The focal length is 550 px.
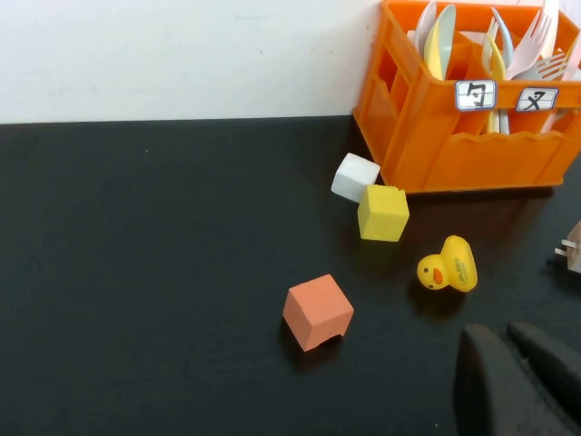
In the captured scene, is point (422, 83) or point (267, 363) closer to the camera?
point (267, 363)

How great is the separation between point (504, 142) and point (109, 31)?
39.7 centimetres

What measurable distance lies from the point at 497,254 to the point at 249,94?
313 millimetres

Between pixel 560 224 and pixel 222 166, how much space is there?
364mm

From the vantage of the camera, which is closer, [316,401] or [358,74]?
[316,401]

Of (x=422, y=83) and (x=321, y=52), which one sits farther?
(x=321, y=52)

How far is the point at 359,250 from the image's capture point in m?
0.518

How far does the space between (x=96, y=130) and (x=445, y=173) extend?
1.205 feet

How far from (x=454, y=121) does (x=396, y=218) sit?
0.103 m

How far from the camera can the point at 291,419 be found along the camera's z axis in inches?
15.40

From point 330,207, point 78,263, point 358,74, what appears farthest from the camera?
point 358,74

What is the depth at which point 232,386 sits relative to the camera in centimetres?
40.1

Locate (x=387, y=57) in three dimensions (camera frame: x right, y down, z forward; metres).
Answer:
(0.105, -0.177, 0.579)

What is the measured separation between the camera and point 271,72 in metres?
0.601

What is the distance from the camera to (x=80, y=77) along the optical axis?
1.800 feet

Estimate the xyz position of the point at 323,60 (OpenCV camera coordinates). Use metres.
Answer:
(0.040, -0.183, 0.608)

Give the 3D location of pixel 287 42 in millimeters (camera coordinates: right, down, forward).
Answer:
(0, -193, 579)

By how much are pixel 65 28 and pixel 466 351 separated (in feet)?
1.678

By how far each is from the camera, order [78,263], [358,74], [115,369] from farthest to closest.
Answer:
[358,74] → [78,263] → [115,369]

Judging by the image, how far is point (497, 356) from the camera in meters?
0.095

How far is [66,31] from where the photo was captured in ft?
1.679

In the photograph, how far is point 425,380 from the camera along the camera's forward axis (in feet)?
1.415

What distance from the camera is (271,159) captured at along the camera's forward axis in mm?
593
